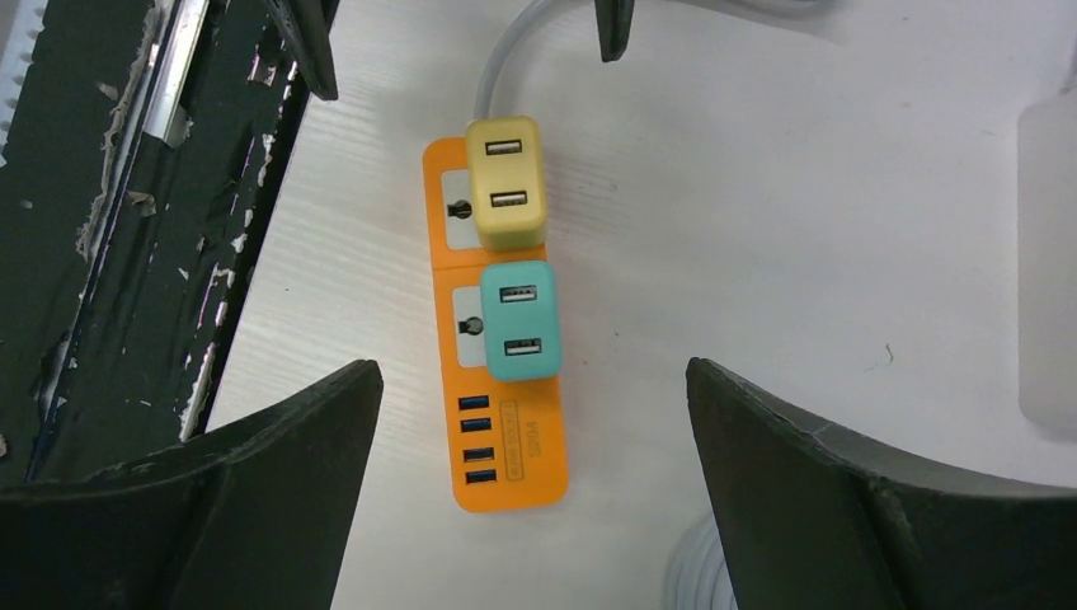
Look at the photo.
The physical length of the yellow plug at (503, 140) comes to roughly 44 mm.
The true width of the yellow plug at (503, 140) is 25 mm.
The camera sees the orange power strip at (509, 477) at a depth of 229 mm.
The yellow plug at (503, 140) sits 186 mm from the camera.
